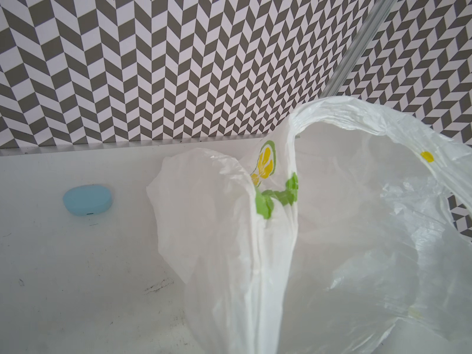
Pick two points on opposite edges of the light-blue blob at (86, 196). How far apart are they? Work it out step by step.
Real span ≈ 4.9 cm
Opposite edges: (85, 185), (89, 214)
Span in pixels = √((89 − 85)² + (214 − 185)²) = 29 px
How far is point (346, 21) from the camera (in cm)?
48.7
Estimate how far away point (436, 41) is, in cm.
44.8
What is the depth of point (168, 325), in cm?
25.8
